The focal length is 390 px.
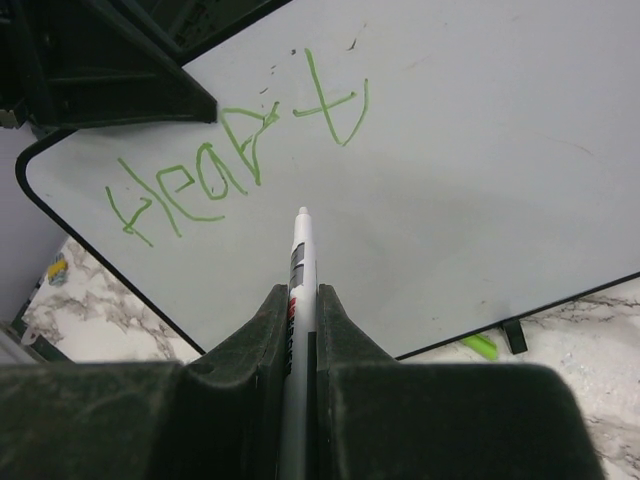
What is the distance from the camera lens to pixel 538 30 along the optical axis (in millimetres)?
203

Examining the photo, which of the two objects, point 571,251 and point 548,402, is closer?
point 548,402

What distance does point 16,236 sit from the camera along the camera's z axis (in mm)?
629

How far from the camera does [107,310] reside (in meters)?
0.55

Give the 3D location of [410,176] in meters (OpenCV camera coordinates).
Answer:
(0.057, -0.042, 0.254)

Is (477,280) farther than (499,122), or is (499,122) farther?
(477,280)

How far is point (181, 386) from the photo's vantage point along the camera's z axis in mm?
35

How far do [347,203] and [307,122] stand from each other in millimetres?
63

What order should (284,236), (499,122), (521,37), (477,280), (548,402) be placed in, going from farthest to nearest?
(477,280), (284,236), (499,122), (521,37), (548,402)

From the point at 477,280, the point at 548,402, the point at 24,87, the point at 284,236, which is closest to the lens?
the point at 548,402

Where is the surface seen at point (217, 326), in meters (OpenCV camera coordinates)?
(-0.090, 0.072, 0.334)

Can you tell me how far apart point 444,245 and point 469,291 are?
0.06 meters

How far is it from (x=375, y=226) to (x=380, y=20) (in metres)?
0.13

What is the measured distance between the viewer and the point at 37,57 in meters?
0.17

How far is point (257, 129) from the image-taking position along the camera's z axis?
0.23m

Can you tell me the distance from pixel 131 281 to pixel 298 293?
217 mm

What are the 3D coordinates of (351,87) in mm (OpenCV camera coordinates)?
(16, -85, 216)

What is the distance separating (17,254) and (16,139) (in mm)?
186

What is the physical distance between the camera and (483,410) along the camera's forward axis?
3.4cm

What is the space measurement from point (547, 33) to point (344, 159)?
126 millimetres

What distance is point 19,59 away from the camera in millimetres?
170

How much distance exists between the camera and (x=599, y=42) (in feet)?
0.68

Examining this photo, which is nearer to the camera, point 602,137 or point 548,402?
point 548,402
